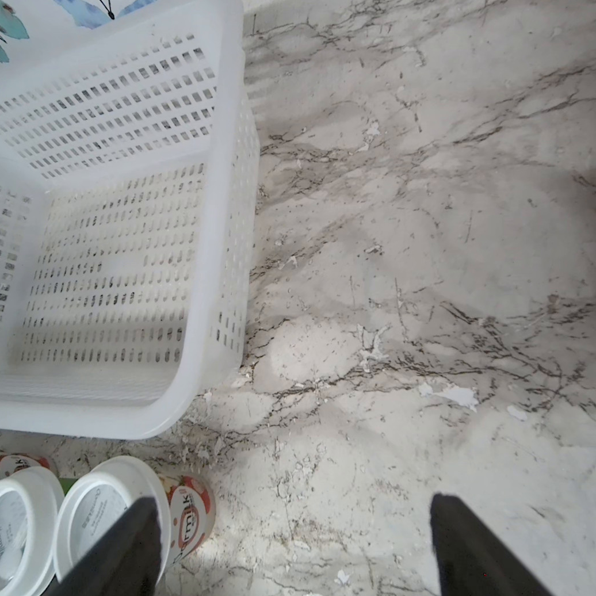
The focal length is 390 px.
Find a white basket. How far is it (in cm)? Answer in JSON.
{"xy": [54, 299], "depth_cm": 38.3}
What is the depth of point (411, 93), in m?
0.289
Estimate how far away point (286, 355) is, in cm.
27.5
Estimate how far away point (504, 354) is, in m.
0.221
